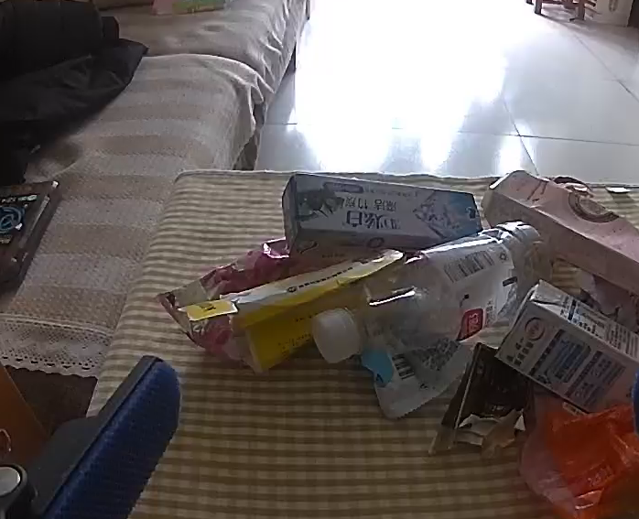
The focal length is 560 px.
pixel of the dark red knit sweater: not visible
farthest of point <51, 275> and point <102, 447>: point <51, 275>
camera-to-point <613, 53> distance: 2272 mm
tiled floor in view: YES
